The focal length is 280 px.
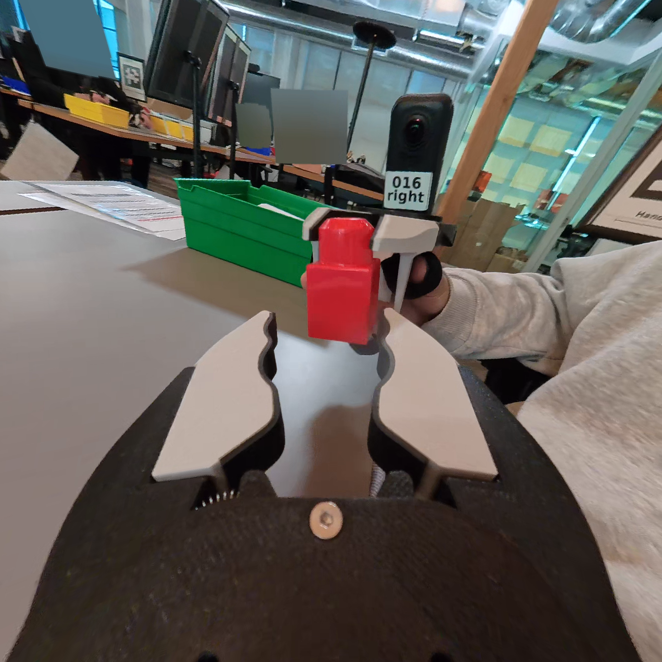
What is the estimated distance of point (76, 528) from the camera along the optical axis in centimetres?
5.2

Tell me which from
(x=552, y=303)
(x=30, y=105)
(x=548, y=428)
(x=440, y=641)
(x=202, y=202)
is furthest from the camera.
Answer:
(x=30, y=105)

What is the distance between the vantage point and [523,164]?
196.80 inches

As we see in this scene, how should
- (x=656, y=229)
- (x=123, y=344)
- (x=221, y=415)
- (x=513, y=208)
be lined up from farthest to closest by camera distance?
(x=513, y=208), (x=656, y=229), (x=123, y=344), (x=221, y=415)

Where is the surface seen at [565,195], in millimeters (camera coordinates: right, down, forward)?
(3709, -2145, 4390)

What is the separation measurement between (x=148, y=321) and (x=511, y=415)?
31.5 centimetres

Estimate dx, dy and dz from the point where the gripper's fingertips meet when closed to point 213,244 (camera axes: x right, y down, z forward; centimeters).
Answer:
(-18.8, -13.0, 30.6)

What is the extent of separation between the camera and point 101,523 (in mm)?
53

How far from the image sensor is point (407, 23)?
3917 millimetres

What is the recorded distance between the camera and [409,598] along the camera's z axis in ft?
0.136

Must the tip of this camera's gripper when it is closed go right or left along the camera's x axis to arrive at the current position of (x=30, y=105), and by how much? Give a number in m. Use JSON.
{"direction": "left", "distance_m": 1.925}

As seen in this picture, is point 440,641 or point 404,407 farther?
point 404,407

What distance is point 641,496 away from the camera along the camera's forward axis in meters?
0.164

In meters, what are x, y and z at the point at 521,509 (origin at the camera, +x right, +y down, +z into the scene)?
(0.038, 0.035, 0.055)

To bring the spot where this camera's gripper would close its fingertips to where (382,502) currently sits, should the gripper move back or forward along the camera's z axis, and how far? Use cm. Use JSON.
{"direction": "back", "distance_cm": 9.2}

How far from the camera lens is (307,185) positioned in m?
1.774

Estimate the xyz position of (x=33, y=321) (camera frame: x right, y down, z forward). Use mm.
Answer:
(-262, -8, 245)

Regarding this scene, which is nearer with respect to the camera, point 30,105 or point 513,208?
point 30,105

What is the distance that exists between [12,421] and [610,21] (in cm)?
451.8

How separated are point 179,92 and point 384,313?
130.4cm

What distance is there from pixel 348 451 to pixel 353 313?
0.425ft

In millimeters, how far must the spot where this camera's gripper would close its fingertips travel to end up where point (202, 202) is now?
376

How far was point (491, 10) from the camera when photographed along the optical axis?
3.171 meters

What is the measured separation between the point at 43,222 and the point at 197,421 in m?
0.551

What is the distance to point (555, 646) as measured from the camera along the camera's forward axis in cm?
3.7

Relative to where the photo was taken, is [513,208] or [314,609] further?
[513,208]

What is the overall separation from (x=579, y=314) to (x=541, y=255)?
4.000 metres
